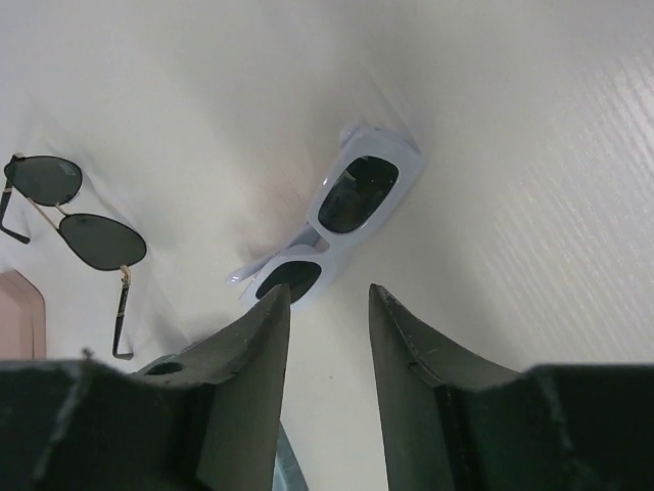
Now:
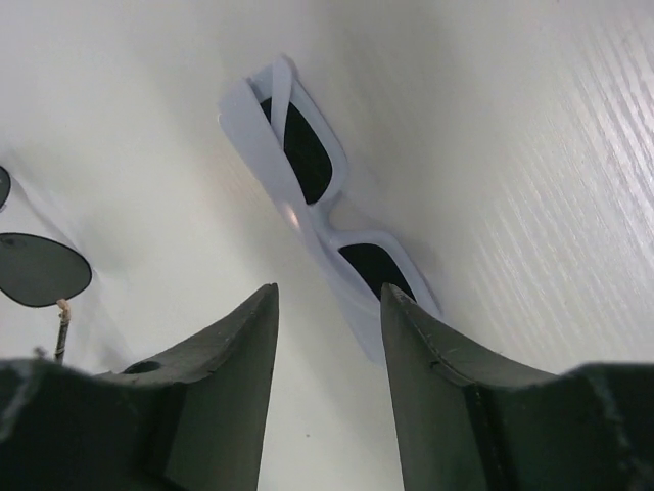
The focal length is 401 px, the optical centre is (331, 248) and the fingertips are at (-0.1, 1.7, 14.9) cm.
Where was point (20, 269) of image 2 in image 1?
[92, 241]
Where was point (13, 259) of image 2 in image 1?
[86, 234]
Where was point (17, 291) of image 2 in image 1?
[89, 257]
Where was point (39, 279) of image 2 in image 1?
[105, 250]
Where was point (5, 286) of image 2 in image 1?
[80, 253]
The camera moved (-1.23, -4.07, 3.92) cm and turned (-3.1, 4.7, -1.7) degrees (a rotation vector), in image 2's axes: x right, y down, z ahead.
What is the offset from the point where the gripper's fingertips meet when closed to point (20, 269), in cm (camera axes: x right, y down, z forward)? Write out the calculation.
In image 1: (92, 241)
Lens distortion: small
Corrected for the turn = (92, 241) rotated by (3.1, -4.7, 1.7) degrees = (45, 210)
Shift in y = 210 - 269 = -59 px
Pixels from centre = 210 - 248 = -38 px
Depth = (focal length * move down - pixels from centre * move ahead) / shift = (401 * (-4.07) - (-38) * 3.92) / (-59) = (-1632.07 - (-148.96)) / (-59) = -1483.11 / (-59) = 25.1 cm
Right of the camera: about -19.8 cm
Down from the camera: about 1.3 cm
Offset = (right, down, depth) - fingertips = (-19.8, 1.3, 25.1) - (-0.1, 1.7, 14.9) = (-19.7, -0.4, 10.2) cm
Between the fingers? no
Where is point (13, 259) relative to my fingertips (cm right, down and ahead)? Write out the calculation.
In image 1: (86, 234)
Lens distortion: small
Corrected for the turn = (86, 234) rotated by (3.1, -4.7, 1.7) degrees = (38, 203)
Shift in y = 203 - 259 = -56 px
Pixels from centre = 203 - 248 = -45 px
Depth = (focal length * move down - pixels from centre * move ahead) / shift = (401 * (-4.07) - (-45) * 3.92) / (-56) = (-1632.07 - (-176.4)) / (-56) = -1455.67 / (-56) = 26.0 cm
Right of the camera: about -21.0 cm
Down from the camera: about 0.7 cm
Offset = (right, down, depth) - fingertips = (-21.0, 0.7, 26.0) - (-0.1, 1.7, 14.9) = (-20.9, -1.0, 11.1) cm
Between the fingers? no
